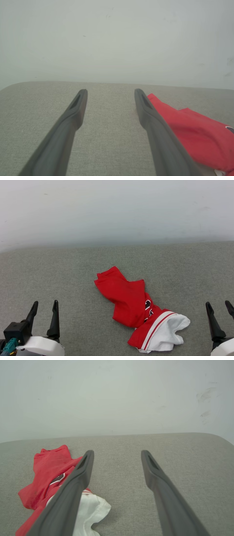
farther from camera: the spot at x=47, y=62 than the spot at x=162, y=78? Yes or no?
Answer: No
how far away is the garment near x=198, y=132 from the camera in this shot
Answer: 9.2 inches
Does the spot at x=125, y=147 lie beyond 4.8 inches of the camera? Yes or no?
Answer: Yes
Who is nearer to the camera, the spot at x=180, y=68 or the spot at x=226, y=104?
Answer: The spot at x=226, y=104
Check which of the spot at x=214, y=152 and the spot at x=162, y=45 is farther from the camera.
Answer: The spot at x=162, y=45
Say how far the garment near x=198, y=132 is from the spot at x=214, y=152.
Answer: 1.6 inches
what's the real distance the spot at x=162, y=45 to the spot at x=180, y=68
Answer: 7.1 inches
